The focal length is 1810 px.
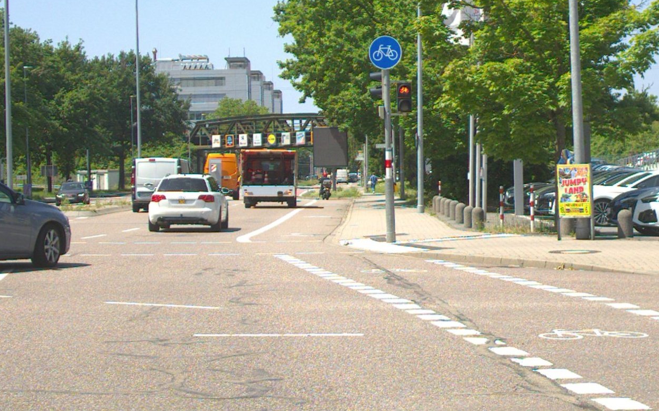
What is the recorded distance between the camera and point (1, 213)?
2438cm

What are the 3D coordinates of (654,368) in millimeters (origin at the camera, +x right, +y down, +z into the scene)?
(2266, 1133, 12588)

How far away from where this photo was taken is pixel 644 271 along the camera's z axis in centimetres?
2383

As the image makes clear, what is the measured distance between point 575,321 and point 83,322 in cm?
444

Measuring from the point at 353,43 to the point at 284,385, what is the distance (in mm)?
52458

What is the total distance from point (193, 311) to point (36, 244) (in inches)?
321

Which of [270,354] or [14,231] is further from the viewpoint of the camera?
[14,231]

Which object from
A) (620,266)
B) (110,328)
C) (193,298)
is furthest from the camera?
(620,266)

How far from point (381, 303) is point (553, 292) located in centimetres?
239

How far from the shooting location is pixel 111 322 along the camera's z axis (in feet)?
53.6

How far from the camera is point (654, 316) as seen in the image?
16492 mm

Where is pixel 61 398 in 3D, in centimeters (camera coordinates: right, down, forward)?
(-167, 119, 1136)

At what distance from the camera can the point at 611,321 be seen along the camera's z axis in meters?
16.0

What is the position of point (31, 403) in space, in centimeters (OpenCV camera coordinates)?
(-181, 120, 1112)

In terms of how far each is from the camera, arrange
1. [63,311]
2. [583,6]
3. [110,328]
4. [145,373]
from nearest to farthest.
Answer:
[145,373] < [110,328] < [63,311] < [583,6]

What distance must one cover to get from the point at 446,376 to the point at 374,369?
667 mm

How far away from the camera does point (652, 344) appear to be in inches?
559

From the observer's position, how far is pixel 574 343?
46.9ft

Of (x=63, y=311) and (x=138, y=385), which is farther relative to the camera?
(x=63, y=311)

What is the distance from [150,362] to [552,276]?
34.1ft

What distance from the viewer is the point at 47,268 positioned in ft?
83.4

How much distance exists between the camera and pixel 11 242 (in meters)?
24.5

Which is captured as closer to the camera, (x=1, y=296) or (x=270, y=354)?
(x=270, y=354)
